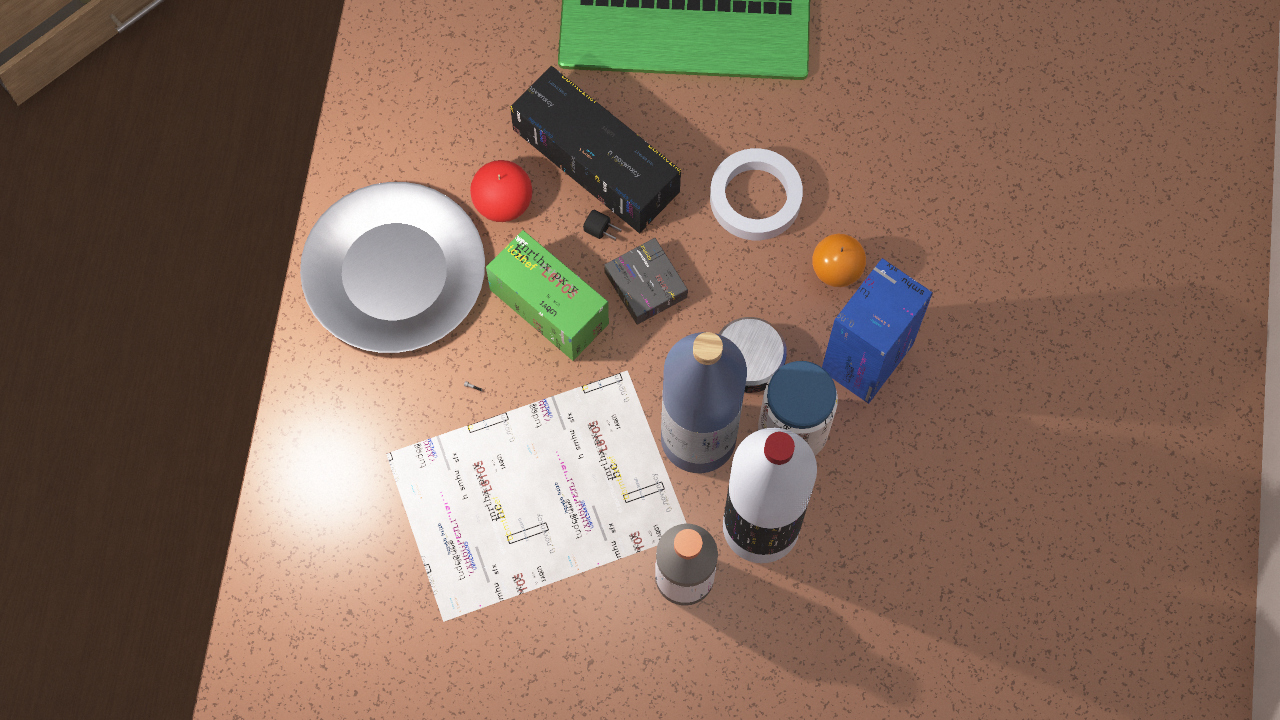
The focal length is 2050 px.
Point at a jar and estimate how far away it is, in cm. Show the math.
Pixel: (800, 402)
Edge pixels: (765, 387), (833, 417)
Size in the image = sqrt((833 - 765)^2 + (417 - 387)^2) = 74 px
Physical size ≈ 8.1 cm
Distance from the camera = focal length * physical size / size in the image = 2050 * 8.1 / 74 = 224.4 cm
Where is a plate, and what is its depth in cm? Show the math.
Pixel: (392, 267)
Edge pixels: (301, 267), (484, 267)
Size in the image = 484 - 301 = 183 px
Physical size ≈ 21.7 cm
Distance from the camera = focal length * physical size / size in the image = 2050 * 21.7 / 183 = 243.1 cm
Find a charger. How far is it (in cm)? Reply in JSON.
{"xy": [598, 225], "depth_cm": 243.7}
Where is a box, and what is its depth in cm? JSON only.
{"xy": [875, 330], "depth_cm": 223.8}
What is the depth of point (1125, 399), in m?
2.393
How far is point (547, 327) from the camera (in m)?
2.372
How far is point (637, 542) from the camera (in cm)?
233.4
